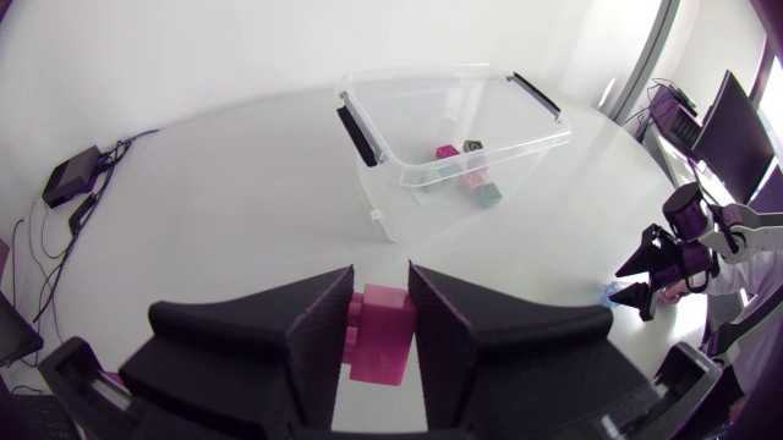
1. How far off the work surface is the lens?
Approximately 34.5 cm.
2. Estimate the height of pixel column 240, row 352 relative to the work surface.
Approximately 29.7 cm.
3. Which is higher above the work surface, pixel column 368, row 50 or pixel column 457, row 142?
Pixel column 368, row 50.
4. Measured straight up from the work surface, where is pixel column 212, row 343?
Approximately 29.8 cm.
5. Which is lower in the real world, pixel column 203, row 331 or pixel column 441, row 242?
Pixel column 441, row 242.
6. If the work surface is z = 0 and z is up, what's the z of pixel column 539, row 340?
Approximately 30.3 cm.
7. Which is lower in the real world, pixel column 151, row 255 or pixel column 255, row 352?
Pixel column 151, row 255.
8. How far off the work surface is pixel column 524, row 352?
Approximately 30.1 cm.
